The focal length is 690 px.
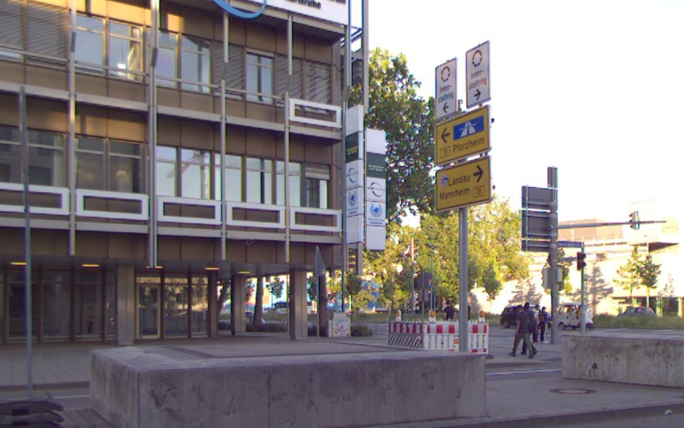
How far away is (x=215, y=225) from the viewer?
83.3ft

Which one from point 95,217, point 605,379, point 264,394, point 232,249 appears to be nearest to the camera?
point 264,394

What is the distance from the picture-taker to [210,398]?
21.4 ft

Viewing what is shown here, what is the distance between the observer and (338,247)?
27773 millimetres

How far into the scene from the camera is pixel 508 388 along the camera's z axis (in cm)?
1026

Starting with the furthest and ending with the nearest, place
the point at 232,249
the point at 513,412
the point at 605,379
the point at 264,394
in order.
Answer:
1. the point at 232,249
2. the point at 605,379
3. the point at 513,412
4. the point at 264,394

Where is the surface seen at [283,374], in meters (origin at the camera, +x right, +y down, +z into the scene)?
(-0.58, 1.54, 6.84)

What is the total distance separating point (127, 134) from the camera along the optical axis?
83.2 ft

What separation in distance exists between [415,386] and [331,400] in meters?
1.04

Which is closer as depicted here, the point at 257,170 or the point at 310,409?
the point at 310,409

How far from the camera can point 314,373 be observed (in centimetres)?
702

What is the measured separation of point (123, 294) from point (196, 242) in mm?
3932

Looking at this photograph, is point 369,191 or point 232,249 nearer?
point 232,249

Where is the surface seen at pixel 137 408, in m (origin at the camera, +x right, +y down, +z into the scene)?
(-1.84, 1.69, 6.26)

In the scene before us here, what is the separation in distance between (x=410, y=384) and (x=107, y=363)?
3315 mm

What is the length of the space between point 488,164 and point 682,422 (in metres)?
4.73

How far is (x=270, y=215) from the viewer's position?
27.6 metres

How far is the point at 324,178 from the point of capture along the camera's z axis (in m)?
29.4

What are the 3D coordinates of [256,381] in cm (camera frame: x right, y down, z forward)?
(-83, 157, 675)

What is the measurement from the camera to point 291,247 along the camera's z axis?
2794cm

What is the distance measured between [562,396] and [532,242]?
22.1 metres

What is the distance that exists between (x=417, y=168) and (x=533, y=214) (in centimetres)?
783

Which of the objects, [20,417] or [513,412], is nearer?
[20,417]
